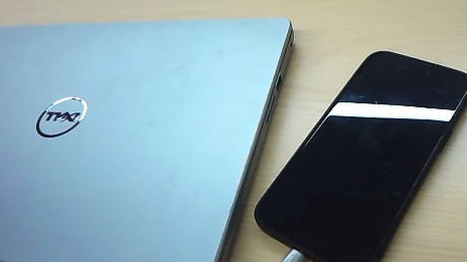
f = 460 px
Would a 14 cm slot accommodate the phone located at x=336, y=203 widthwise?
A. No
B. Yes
B
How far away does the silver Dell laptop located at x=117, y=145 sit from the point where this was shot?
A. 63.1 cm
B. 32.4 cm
B
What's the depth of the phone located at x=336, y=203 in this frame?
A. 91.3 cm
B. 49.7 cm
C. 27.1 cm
C
